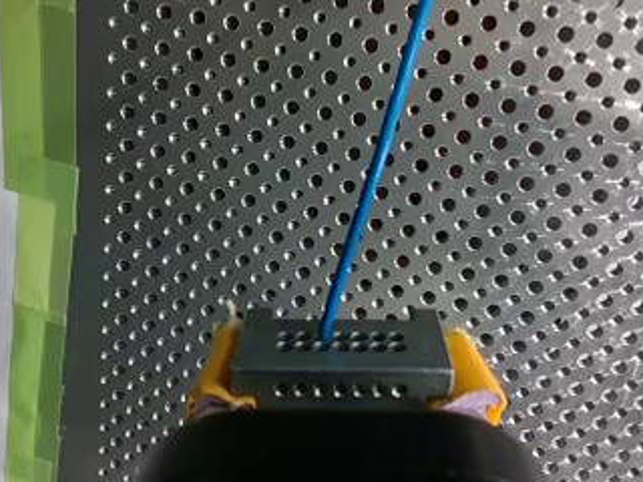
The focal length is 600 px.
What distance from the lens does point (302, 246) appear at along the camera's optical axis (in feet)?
1.243

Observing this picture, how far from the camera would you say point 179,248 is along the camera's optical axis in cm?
39.5

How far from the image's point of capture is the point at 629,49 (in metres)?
0.315

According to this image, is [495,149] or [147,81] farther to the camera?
[147,81]

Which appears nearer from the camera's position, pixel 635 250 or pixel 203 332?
pixel 635 250

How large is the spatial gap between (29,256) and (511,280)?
0.317 m

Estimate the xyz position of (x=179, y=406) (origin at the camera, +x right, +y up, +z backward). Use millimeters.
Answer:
(-101, -118, -429)

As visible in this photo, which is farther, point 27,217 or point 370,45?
point 27,217

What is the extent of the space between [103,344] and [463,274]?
0.823 ft

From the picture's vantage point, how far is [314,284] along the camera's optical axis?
38.4cm

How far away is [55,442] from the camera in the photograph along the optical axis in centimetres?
45.8

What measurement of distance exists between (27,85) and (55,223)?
8.8 centimetres

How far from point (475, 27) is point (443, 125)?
53 mm

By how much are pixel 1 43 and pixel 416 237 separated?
278mm

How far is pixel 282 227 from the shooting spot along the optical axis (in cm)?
37.7

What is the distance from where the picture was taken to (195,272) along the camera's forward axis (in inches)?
15.60

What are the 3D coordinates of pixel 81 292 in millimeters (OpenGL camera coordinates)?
(-163, -35, -416)

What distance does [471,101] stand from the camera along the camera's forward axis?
342mm

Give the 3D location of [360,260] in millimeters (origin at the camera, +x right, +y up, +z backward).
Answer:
(24, -12, -373)

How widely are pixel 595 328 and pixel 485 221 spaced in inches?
3.79

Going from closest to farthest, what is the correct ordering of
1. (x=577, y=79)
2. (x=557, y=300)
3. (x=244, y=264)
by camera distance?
(x=577, y=79) < (x=557, y=300) < (x=244, y=264)

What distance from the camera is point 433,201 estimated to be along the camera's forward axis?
1.166 feet

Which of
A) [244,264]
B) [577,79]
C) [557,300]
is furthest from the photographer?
[244,264]
